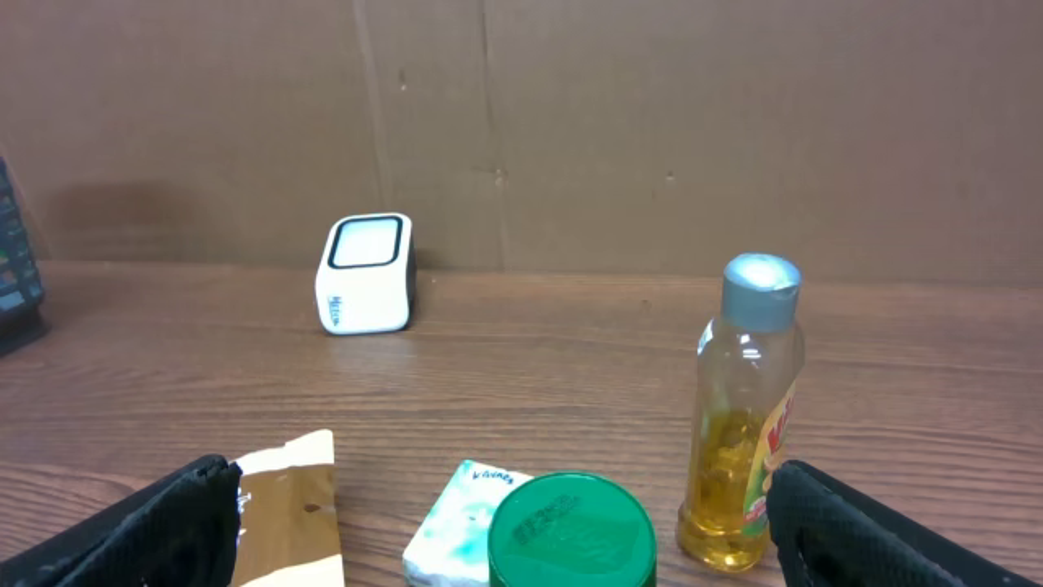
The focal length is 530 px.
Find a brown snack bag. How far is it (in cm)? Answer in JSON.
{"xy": [287, 555], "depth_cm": 22.5}
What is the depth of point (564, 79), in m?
0.55
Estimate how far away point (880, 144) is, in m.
0.51
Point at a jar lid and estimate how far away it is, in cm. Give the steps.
Location: (571, 530)
Edges: (489, 529), (652, 529)
Apparent size = 652 - 489 = 163 px
Physical size ≈ 6.4 cm
Depth = focal length · physical size / apparent size = 530 · 6.4 / 163 = 20.8 cm
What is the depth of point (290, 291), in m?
0.65
